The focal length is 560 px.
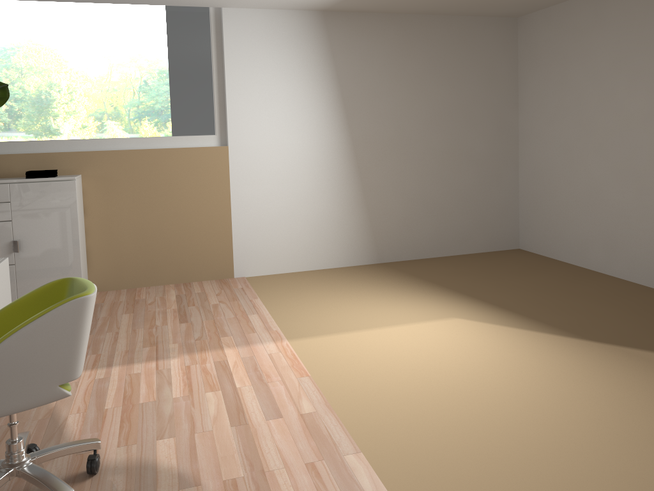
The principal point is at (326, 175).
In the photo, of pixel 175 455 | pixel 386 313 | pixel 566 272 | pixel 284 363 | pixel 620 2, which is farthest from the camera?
pixel 566 272

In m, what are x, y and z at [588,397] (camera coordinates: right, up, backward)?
(1.34, -1.13, -2.87)

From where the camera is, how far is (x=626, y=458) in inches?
92.2

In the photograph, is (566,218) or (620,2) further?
(566,218)

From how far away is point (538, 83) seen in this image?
19.8ft

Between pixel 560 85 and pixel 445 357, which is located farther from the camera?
pixel 560 85

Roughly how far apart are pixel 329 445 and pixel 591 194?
13.0 ft

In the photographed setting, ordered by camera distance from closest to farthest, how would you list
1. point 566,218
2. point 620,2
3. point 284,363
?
point 284,363 < point 620,2 < point 566,218

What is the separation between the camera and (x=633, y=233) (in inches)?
194

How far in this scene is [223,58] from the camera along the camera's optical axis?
17.9 feet

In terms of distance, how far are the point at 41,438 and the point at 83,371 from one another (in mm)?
772

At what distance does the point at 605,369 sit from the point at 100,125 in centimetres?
449

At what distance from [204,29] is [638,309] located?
176 inches

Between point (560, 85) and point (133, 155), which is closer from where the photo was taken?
point (133, 155)

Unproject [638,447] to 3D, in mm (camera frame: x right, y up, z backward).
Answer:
(1342, -1165, -2417)

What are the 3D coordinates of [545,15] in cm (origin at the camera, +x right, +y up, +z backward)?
(229, 168, -588)

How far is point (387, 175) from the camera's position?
5.98m

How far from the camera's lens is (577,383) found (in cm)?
304

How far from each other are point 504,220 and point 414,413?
406 centimetres

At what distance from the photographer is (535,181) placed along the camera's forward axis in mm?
6182

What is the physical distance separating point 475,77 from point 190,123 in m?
3.12

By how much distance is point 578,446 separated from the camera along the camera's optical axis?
244 cm

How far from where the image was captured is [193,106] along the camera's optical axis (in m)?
5.46
